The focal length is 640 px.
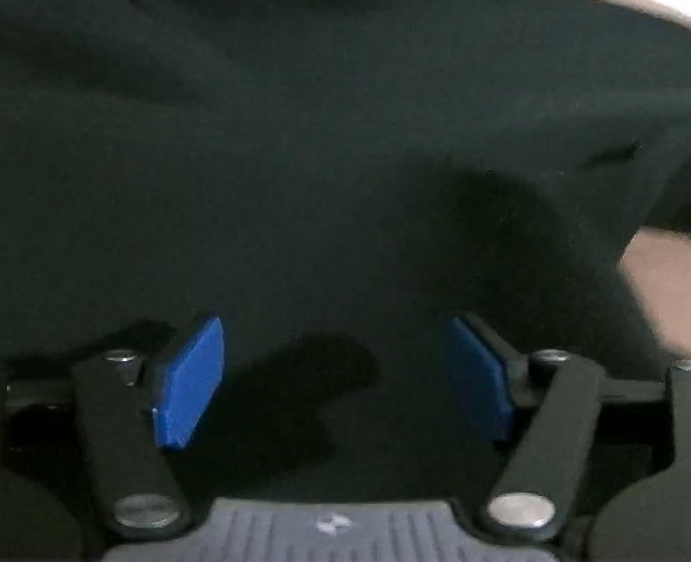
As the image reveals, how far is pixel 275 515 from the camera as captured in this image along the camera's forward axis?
67 millimetres

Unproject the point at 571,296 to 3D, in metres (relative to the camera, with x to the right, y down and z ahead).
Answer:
(0.071, 0.006, 0.195)

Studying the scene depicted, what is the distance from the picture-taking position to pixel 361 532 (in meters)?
0.06

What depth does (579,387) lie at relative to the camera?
96mm

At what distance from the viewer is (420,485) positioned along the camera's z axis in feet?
0.53

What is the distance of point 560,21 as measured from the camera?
36.9 centimetres

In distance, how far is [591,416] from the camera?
87mm

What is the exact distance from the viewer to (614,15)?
0.39 metres

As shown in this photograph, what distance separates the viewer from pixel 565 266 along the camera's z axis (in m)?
0.20

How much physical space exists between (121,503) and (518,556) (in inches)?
1.70

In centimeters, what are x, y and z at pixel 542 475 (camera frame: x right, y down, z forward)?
(2.4, 2.4, 7.3)

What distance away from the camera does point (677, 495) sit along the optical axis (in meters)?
0.07

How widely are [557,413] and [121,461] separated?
59mm

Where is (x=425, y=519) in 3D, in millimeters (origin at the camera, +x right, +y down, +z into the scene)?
(9, 26, 66)
